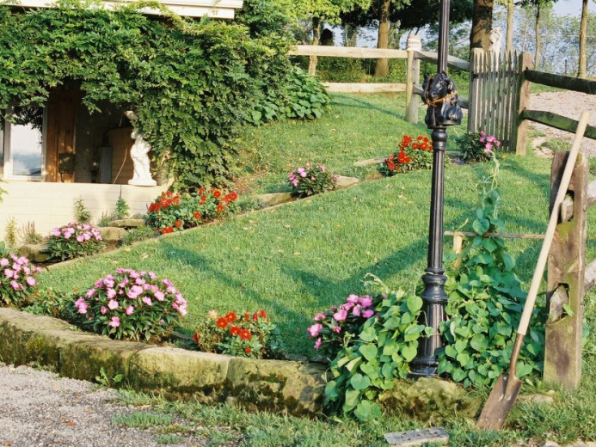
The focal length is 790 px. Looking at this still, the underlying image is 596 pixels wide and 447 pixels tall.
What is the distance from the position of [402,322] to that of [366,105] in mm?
14265

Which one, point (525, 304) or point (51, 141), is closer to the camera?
point (525, 304)

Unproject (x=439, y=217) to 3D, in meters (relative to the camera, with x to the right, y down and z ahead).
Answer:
(0.89, -0.04, 4.90)

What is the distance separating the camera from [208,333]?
19.9ft

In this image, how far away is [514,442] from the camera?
4157 millimetres

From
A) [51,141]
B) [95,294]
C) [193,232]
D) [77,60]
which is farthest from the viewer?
[51,141]

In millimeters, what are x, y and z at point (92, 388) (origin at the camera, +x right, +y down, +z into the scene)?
(-1528, 1225, 5880)

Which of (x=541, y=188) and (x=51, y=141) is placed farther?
(x=51, y=141)

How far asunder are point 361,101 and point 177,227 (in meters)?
9.63

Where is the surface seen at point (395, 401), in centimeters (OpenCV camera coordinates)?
(58, 106, 465)

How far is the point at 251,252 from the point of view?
8833mm

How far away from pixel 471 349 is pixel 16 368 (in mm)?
3836

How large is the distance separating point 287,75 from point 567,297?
12.9m

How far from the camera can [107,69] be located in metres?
12.2

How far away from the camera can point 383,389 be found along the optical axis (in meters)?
4.66

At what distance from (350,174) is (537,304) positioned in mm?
7494

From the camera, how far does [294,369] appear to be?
512cm

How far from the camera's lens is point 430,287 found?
4844 mm

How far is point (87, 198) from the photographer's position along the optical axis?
12303 millimetres

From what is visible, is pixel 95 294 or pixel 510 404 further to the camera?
pixel 95 294

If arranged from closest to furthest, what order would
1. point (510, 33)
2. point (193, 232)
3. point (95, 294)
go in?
point (95, 294) < point (193, 232) < point (510, 33)

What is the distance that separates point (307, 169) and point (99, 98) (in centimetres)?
357

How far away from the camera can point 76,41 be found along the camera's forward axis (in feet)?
39.5
